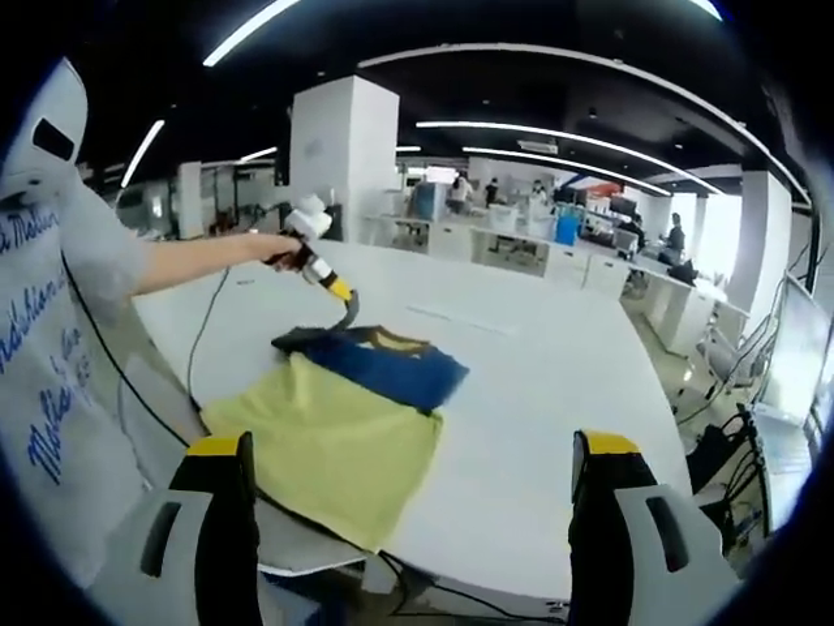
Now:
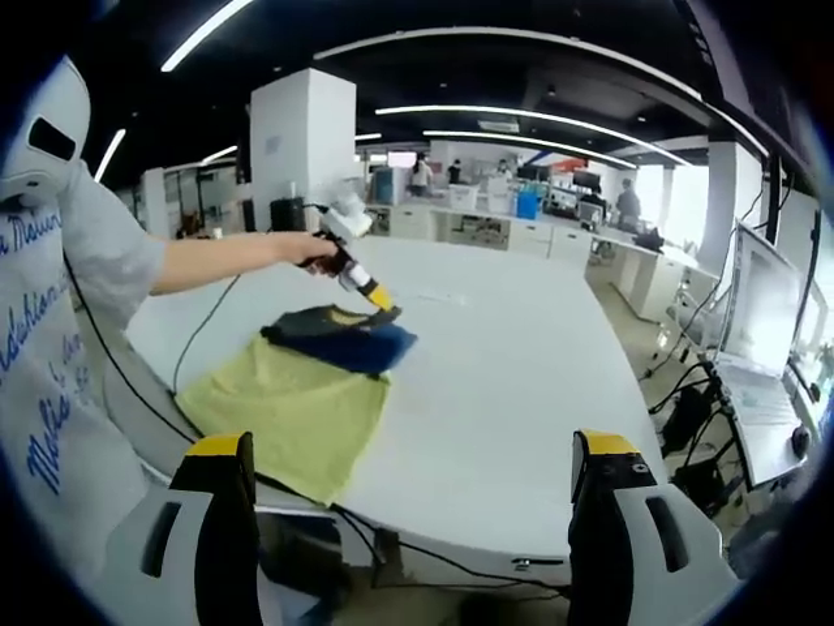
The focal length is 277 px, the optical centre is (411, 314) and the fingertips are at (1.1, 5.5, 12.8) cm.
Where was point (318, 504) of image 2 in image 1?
[365, 551]
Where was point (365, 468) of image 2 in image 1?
[416, 514]
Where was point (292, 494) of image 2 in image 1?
[338, 541]
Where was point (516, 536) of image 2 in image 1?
[556, 581]
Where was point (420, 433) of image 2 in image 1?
[473, 477]
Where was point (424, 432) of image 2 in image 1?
[477, 476]
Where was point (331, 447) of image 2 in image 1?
[379, 490]
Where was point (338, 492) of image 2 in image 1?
[387, 539]
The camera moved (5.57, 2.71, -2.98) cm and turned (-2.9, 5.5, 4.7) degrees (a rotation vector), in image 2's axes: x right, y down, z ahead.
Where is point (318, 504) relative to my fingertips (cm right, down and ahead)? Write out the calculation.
Match in image 1: (365, 551)
Lens distortion: too large to triangulate
Estimated depth ≈ 24.7 cm
Right of the camera ≈ -10.5 cm
Down from the camera ≈ 21.5 cm
From the fingertips = (right, down, depth) − fingertips = (-10.5, 21.5, 24.7) − (1.1, 5.5, 12.8) = (-11.6, 16.0, 11.9) cm
Would the fingertips close on that exact spot? no
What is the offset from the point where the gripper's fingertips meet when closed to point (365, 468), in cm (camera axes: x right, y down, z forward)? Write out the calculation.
Match in image 1: (416, 514)
Lens distortion: too large to triangulate
Estimated depth ≈ 30.5 cm
Right of the camera ≈ -5.8 cm
Down from the camera ≈ 19.4 cm
From the fingertips = (right, down, depth) − fingertips = (-5.8, 19.4, 30.5) − (1.1, 5.5, 12.8) = (-6.9, 13.9, 17.7) cm
Would the fingertips close on that exact spot? no
